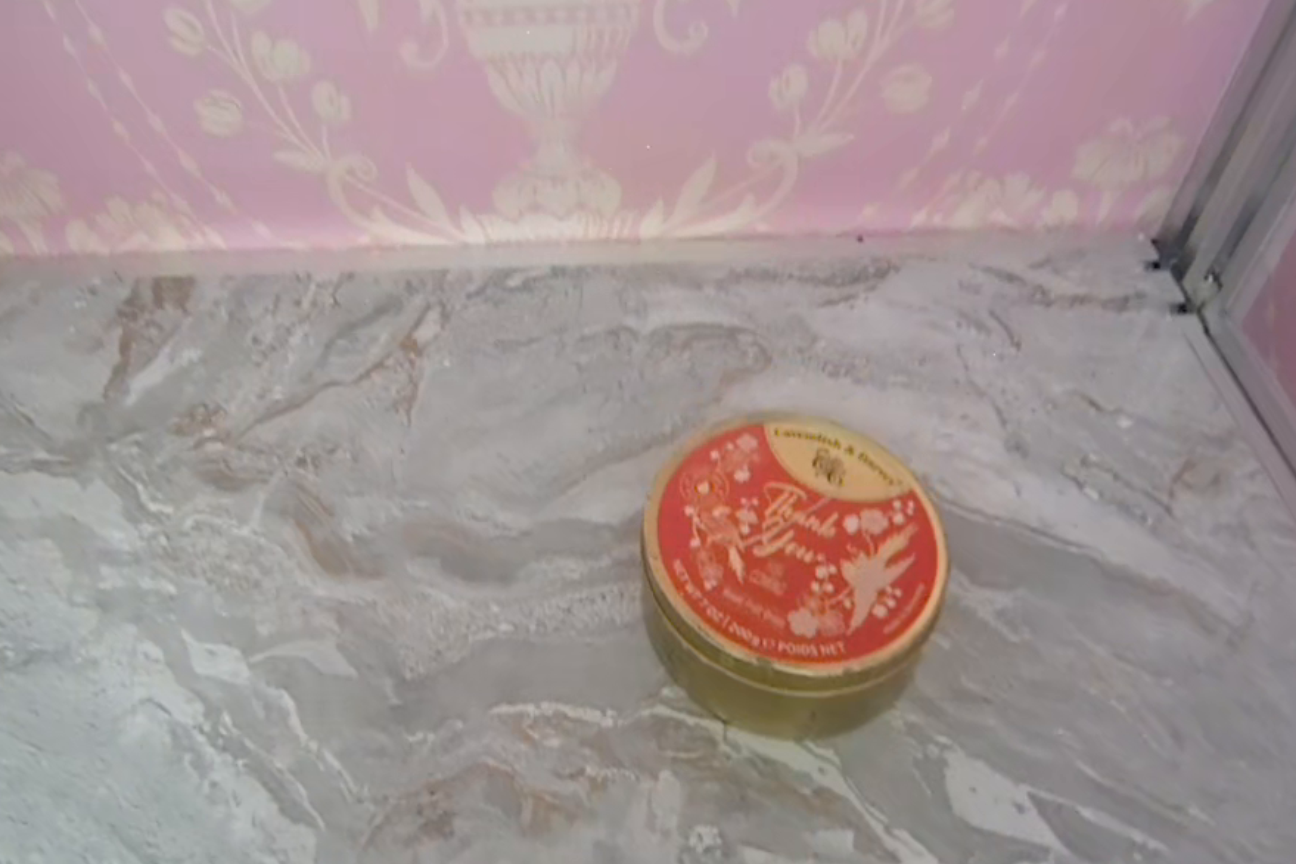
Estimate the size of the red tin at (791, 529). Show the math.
True size ≈ 10.2 cm
Endpoints: (779, 416), (815, 732)
Size in the image = sqrt((815 - 779)^2 + (732 - 416)^2) = 318 px
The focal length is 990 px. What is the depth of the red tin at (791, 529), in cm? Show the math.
Distance from the camera = focal length * true size / size in the image = 990 * 10.2 / 318 = 31.8 cm
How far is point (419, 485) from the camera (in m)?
0.396
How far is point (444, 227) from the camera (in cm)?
51.3
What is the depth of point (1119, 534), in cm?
36.5
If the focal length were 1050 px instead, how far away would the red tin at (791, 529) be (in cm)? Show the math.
Distance from the camera = focal length * true size / size in the image = 1050 * 10.2 / 318 = 33.7 cm
